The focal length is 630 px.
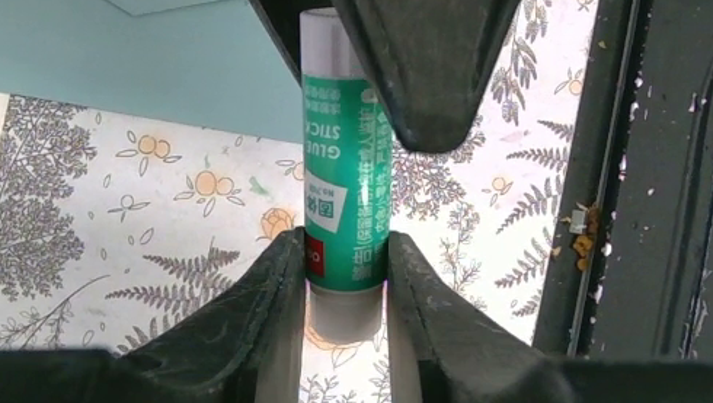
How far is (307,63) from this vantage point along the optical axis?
0.128 m

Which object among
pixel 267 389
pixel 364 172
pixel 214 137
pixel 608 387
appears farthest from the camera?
pixel 214 137

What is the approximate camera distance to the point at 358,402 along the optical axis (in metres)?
0.345

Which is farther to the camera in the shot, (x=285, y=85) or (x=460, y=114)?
(x=285, y=85)

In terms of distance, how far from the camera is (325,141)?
0.425ft

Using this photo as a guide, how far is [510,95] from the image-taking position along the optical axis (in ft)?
1.165

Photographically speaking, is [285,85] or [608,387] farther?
[285,85]

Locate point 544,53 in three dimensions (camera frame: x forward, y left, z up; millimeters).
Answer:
(357, -109, 86)

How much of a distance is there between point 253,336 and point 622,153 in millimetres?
329

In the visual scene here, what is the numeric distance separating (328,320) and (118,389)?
102mm

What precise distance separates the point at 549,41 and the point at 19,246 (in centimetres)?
30.9

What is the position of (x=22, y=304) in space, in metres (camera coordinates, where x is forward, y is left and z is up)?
(0.320, 0.171, -0.053)

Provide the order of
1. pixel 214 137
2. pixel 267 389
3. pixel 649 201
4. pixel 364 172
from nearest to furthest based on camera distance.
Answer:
pixel 267 389, pixel 364 172, pixel 214 137, pixel 649 201

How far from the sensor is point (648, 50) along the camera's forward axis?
364mm

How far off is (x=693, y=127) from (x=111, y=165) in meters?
0.332

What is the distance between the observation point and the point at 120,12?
0.323 metres

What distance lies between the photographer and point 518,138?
356 mm

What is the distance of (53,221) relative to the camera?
32.2cm

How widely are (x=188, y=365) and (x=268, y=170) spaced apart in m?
0.268

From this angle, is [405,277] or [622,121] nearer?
[405,277]

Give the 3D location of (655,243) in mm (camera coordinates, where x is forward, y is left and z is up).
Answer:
(366, -175, -24)

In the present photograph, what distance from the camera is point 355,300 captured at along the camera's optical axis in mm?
140

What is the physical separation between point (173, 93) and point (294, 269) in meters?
0.235
